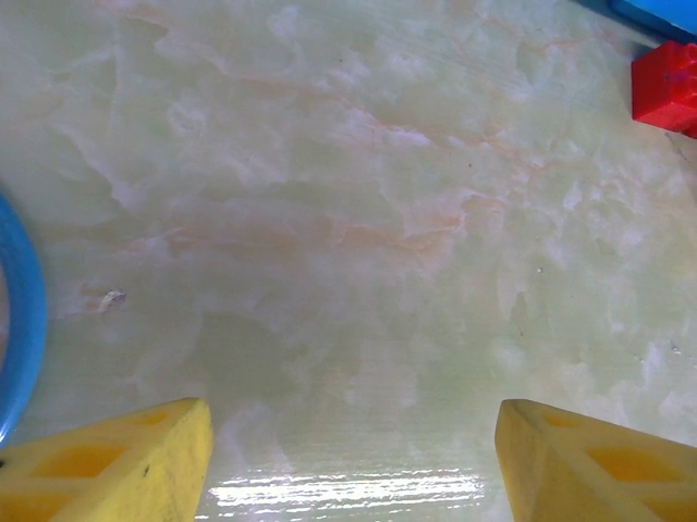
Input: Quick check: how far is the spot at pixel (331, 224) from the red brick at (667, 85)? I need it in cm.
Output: roughly 17.4 centimeters
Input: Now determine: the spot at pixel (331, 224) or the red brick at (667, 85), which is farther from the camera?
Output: the red brick at (667, 85)
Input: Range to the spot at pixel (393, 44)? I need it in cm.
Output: roughly 17.2 centimeters
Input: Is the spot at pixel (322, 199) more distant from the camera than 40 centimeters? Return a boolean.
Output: false
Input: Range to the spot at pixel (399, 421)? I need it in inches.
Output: roughly 6.1 inches
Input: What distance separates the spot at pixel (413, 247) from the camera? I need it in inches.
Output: roughly 6.5 inches
